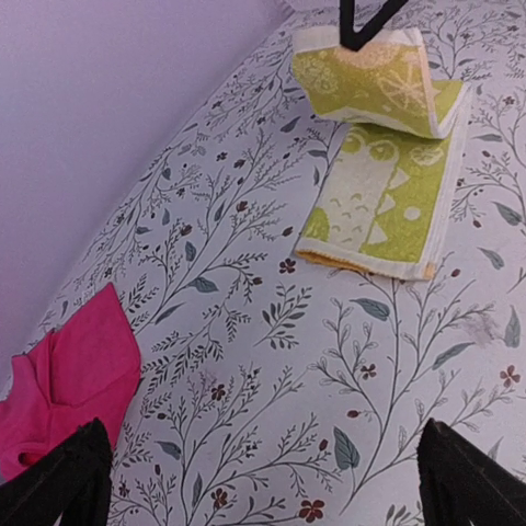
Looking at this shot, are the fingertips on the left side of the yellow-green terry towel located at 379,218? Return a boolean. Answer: true
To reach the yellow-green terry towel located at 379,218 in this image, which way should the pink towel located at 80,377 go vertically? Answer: up
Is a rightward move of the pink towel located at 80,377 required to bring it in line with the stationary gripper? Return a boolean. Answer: true
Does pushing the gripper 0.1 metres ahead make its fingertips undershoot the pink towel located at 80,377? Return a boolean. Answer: true
